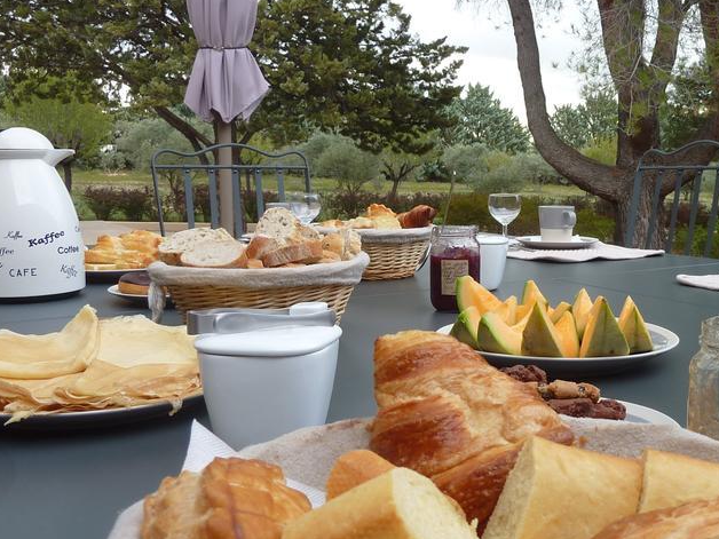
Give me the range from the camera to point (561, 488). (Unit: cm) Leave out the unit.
48.2
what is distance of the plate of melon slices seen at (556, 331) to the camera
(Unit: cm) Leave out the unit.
90.7
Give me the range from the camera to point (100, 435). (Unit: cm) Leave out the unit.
72.1
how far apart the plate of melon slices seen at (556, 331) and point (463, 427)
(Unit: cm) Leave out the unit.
36.3
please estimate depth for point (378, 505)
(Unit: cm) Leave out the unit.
42.3
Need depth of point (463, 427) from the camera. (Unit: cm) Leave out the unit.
55.2
